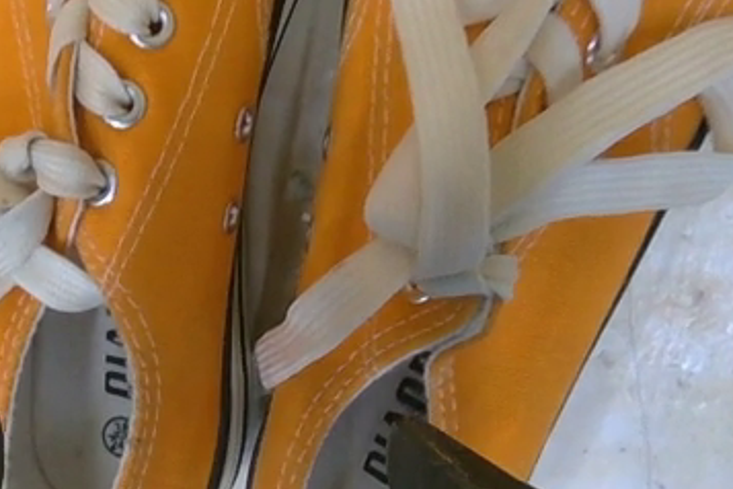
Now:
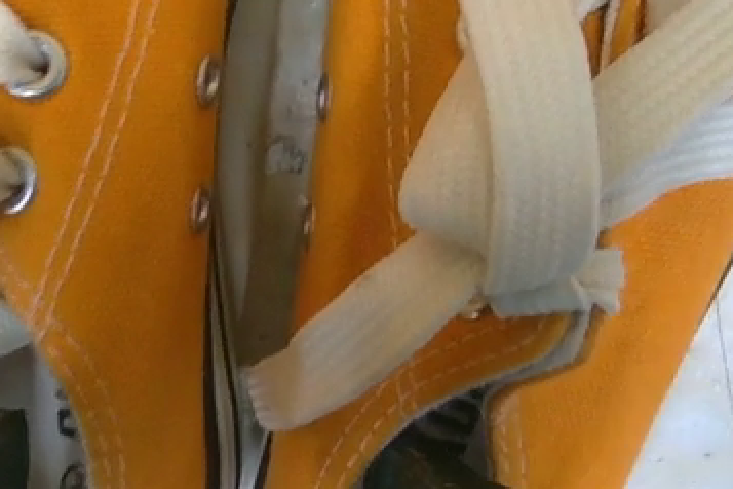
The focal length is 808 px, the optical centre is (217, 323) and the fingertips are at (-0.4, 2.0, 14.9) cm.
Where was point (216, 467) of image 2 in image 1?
[227, 422]
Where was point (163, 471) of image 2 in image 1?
[188, 407]
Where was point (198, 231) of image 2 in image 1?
[228, 232]
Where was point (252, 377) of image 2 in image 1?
[259, 346]
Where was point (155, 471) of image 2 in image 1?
[182, 406]
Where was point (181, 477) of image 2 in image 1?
[200, 416]
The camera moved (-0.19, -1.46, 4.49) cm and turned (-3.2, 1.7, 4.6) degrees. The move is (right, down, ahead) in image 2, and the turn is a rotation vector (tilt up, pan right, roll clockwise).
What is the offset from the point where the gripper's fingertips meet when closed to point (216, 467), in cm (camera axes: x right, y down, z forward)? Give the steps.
Match in image 1: (227, 422)
Lens distortion: small
With the camera's turn undone = (227, 422) rotated by (3.2, -1.7, -4.6) degrees = (209, 376)
Parallax in y = 376 - 467 = -91 px
Pixels from centre = 376 - 323 = 53 px
Depth = (focal length × move down - pixels from centre × move ahead) / parallax = (808 × (-1.46) - 53 × 4.49) / (-91) = (-1179.68 - 237.97) / (-91) = -1417.65 / (-91) = 15.6 cm
Right of the camera = (x - centre x) × depth / focal length = (216 - 217) × 15.6 / 808 = 0.0 cm
Down from the camera = (y - centre y) × depth / focal length = (467 - 323) × 15.6 / 808 = 2.8 cm
Offset = (right, down, depth) - fingertips = (0.0, 2.8, 15.6) - (-0.4, 2.0, 14.9) = (0.4, 0.8, 0.7) cm
Between the fingers? maybe
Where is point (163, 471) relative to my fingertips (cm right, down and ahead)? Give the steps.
Match in image 1: (188, 407)
Lens distortion: small
With the camera's turn undone = (188, 407) rotated by (3.2, -1.7, -4.6) degrees = (169, 365)
Parallax in y = 365 - 471 = -106 px
Pixels from centre = 365 - 323 = 42 px
Depth = (focal length × move down - pixels from centre × move ahead) / parallax = (808 × (-1.46) - 42 × 4.49) / (-106) = (-1179.68 - 188.58) / (-106) = -1368.26 / (-106) = 12.9 cm
Right of the camera = (x - centre x) × depth / focal length = (163 - 217) × 12.9 / 808 = -0.9 cm
Down from the camera = (y - centre y) × depth / focal length = (471 - 323) × 12.9 / 808 = 2.4 cm
Offset = (right, down, depth) - fingertips = (-0.9, 2.4, 12.9) - (-0.4, 2.0, 14.9) = (-0.5, 0.4, -2.0) cm
Between the fingers? maybe
